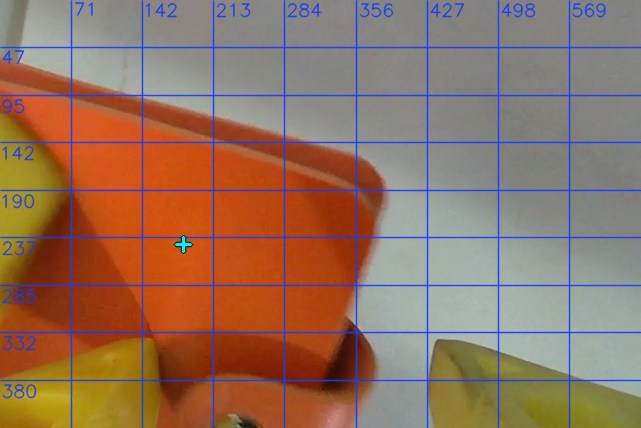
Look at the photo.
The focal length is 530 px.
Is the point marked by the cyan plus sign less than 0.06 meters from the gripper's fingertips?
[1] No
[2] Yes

[2] Yes

